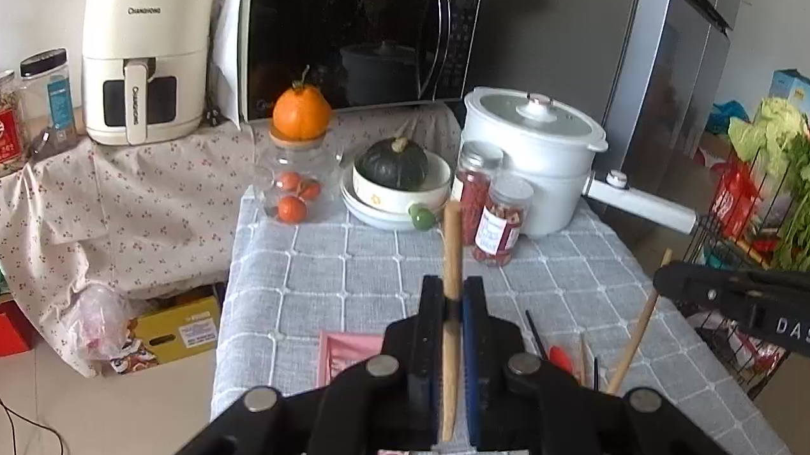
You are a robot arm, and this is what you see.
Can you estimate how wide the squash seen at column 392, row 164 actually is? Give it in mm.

94 millimetres

